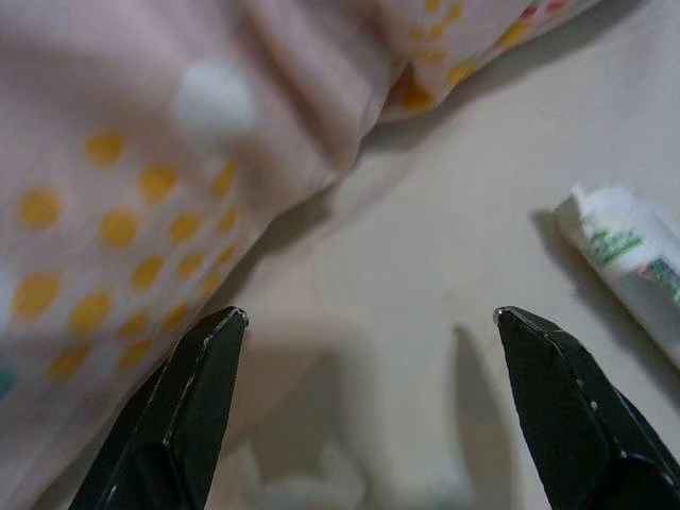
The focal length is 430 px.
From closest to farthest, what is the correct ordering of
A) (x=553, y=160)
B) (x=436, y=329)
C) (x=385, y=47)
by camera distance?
1. (x=385, y=47)
2. (x=436, y=329)
3. (x=553, y=160)

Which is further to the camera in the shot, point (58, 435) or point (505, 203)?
point (505, 203)

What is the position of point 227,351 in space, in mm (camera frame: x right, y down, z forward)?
(-26, 22, 98)

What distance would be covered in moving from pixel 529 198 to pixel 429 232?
44 millimetres

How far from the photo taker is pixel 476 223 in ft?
0.55

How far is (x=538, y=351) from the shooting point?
0.302 feet

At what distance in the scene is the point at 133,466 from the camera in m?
0.06

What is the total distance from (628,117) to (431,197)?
102 mm

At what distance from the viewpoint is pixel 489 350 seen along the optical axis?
14.2cm

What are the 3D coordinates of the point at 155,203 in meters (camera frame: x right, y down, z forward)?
(-0.037, -0.010, 0.084)

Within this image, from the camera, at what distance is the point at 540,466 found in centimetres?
8.5

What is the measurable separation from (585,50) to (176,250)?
229 mm

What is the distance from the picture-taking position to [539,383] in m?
0.09

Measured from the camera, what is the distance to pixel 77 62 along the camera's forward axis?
2.58 inches

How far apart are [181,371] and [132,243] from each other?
0.03 meters

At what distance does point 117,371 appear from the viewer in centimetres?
8.8

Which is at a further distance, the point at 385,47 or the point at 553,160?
the point at 553,160

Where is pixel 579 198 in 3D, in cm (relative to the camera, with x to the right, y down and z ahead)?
(8.5, -2.0, 15.6)

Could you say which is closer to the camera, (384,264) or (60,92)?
(60,92)

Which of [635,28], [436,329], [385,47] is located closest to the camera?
[385,47]

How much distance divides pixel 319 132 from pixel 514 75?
14.3cm

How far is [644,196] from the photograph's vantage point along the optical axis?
17.0 centimetres

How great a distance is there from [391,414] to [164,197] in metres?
0.09
